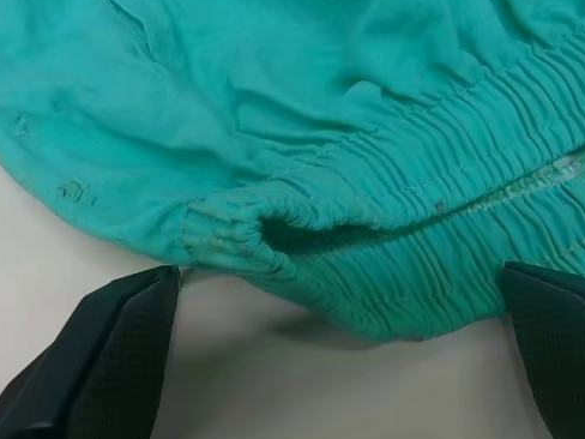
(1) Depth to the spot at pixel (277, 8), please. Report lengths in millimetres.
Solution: 112 millimeters.
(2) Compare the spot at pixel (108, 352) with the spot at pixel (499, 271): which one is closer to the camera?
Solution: The spot at pixel (108, 352).
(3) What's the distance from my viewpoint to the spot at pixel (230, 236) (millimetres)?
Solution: 79 millimeters.
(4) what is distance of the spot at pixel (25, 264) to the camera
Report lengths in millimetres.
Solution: 106 millimeters.
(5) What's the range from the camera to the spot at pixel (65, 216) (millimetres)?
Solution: 92 millimeters.
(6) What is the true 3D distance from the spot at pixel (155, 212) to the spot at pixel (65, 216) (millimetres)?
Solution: 19 millimeters.
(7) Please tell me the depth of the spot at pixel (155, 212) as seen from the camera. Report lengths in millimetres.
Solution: 88 millimeters.
